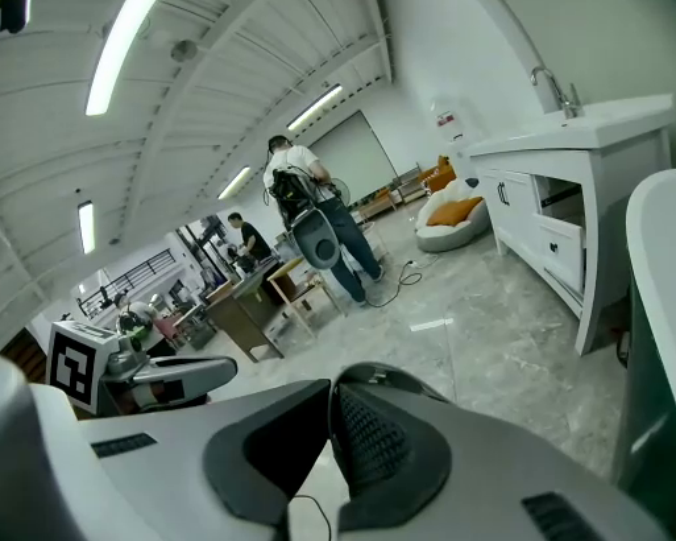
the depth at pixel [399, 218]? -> 377.2cm
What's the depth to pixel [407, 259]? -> 206.9cm
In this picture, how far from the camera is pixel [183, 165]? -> 267.8cm
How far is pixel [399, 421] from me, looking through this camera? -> 6.0cm
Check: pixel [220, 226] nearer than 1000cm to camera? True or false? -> True
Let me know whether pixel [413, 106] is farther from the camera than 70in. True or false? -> True
